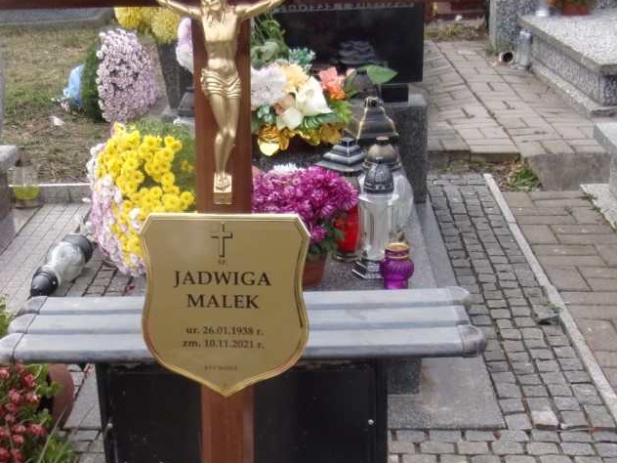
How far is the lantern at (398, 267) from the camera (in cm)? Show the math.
Edge pixels: (396, 241), (396, 289)
Real span: about 12.9 cm
Span in pixels = 289 - 241 = 48 px
Focal length: about 970 px
Depth = focal length * real span / span in pixels = 970 * 12.9 / 48 = 260.7 cm
